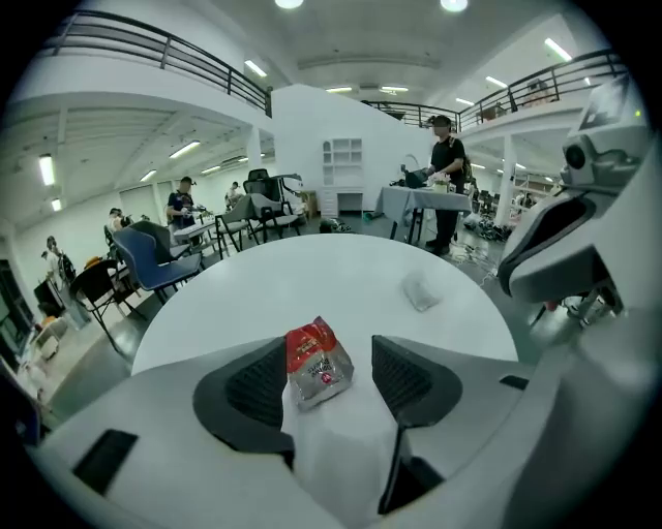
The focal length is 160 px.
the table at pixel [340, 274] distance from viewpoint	0.27 meters.
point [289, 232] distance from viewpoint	2.93 meters.
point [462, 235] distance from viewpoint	2.37 meters.
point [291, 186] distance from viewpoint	3.12 meters.
